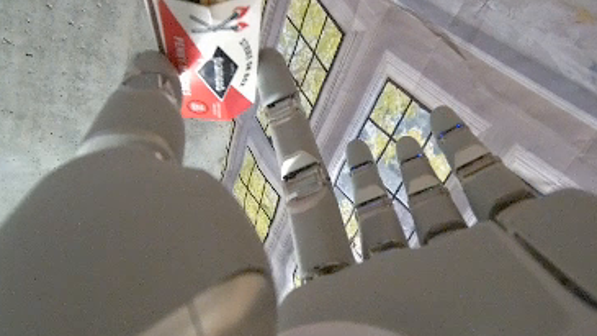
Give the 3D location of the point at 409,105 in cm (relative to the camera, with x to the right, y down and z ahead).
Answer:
(16.9, -8.6, 52.9)

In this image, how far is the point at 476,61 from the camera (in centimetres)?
45.8

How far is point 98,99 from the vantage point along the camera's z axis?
847 mm

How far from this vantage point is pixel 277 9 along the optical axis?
0.743 meters

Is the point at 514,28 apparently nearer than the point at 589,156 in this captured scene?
No

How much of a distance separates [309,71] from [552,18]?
0.395 metres

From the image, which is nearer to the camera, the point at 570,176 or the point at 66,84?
the point at 570,176

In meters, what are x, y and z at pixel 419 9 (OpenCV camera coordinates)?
(0.179, -0.214, 0.512)

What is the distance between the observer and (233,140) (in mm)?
919

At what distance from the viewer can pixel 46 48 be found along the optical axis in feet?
2.397

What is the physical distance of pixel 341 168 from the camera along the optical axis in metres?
0.637

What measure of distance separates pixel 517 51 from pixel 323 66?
1.070ft

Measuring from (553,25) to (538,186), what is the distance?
0.175 m

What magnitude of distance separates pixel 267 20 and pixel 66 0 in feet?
1.192

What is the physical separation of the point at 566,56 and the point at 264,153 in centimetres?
57.5

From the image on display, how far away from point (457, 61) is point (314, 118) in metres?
0.279

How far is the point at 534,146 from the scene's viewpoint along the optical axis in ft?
1.358

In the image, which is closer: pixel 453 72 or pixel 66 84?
pixel 453 72

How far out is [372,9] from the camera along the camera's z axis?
1.861 ft

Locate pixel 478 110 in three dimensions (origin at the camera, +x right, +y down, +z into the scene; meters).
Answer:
(0.239, -0.070, 0.458)

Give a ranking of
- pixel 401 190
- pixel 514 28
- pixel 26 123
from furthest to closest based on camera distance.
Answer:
pixel 26 123 → pixel 401 190 → pixel 514 28

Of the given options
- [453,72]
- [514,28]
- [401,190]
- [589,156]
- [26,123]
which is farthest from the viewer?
[26,123]

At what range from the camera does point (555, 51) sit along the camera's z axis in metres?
0.396
